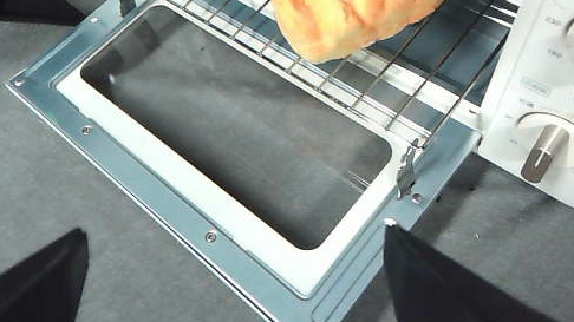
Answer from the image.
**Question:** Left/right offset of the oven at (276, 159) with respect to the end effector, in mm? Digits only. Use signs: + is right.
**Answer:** 30

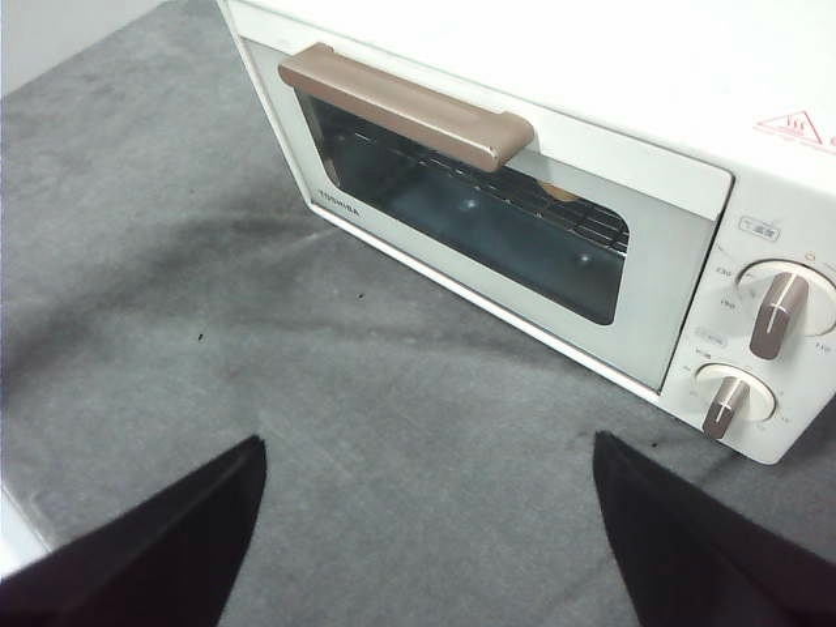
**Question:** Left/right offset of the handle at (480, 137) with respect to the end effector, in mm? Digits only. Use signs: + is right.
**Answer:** 21

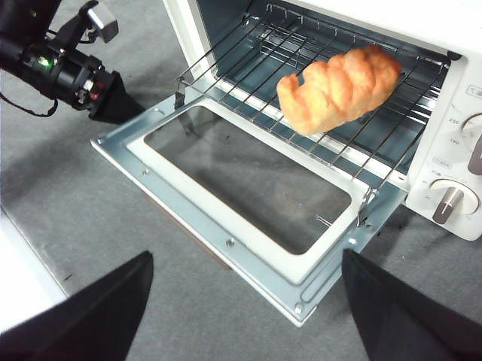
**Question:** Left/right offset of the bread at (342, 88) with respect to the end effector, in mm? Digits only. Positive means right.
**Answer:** 77

